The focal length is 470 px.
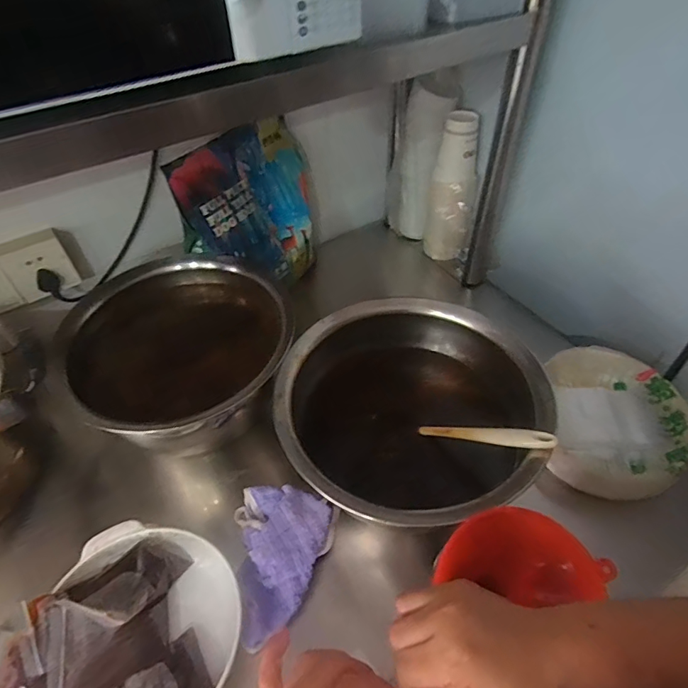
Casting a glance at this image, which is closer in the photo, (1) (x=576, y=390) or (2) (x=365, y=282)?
(1) (x=576, y=390)

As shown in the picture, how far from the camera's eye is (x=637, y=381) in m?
0.70

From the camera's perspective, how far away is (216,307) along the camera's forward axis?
0.69 m

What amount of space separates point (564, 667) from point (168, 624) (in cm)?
42.9

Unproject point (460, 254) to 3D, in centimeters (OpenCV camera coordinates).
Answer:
(22.3, -17.1, 89.0)

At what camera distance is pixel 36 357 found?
58.3cm

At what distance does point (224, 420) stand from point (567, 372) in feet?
1.71

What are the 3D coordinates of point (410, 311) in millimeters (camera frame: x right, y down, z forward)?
(92, -46, 645)

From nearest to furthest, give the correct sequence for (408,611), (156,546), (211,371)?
(408,611)
(156,546)
(211,371)

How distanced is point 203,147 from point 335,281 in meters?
0.52

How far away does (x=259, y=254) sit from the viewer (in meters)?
0.74

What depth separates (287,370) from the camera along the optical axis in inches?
22.38

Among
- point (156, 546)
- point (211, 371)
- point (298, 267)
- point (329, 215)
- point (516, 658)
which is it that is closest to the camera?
point (516, 658)

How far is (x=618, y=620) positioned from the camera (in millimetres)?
300

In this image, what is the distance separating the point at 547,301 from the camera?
0.89 meters

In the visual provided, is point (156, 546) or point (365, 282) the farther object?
point (365, 282)

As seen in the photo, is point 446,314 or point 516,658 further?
point 446,314

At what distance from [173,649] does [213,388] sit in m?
0.29

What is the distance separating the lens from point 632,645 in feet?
0.95

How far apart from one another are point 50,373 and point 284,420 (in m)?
0.30

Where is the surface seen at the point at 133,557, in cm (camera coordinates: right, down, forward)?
(-24.9, 25.2, 55.2)

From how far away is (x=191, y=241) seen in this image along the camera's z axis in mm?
759

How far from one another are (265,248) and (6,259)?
1.231 feet
